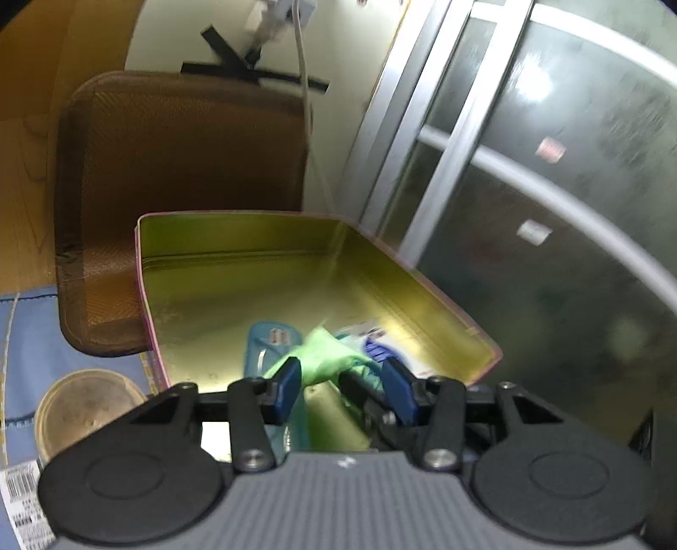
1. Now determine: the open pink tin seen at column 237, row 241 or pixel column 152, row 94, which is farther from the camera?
open pink tin seen at column 237, row 241
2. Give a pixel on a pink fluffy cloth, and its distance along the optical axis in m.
Pink fluffy cloth not found.
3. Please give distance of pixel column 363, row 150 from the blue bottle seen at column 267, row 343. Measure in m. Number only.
0.391
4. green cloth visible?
Yes.
